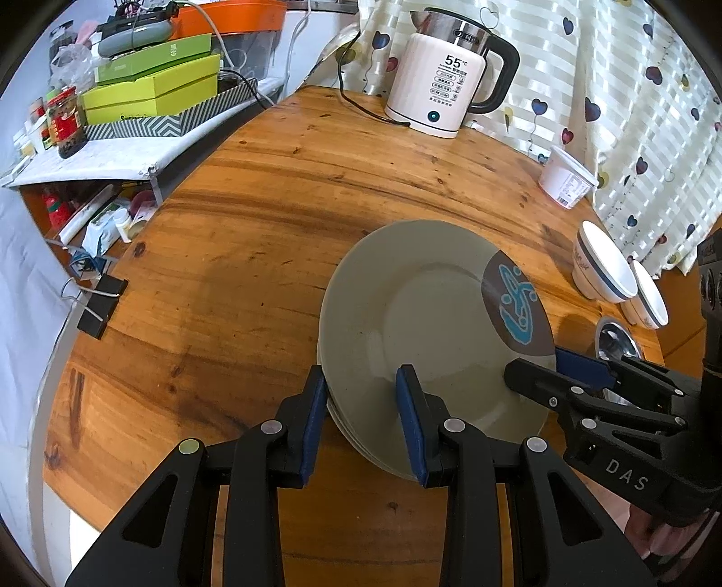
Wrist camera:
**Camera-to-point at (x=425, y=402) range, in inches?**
around 3.6 inches

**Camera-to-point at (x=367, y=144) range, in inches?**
around 12.8 inches

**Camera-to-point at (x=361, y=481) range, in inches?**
around 5.0 inches

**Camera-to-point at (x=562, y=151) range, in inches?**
around 14.6 inches

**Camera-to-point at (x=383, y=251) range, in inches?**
around 5.8 inches

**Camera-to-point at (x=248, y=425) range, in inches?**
around 5.2 inches

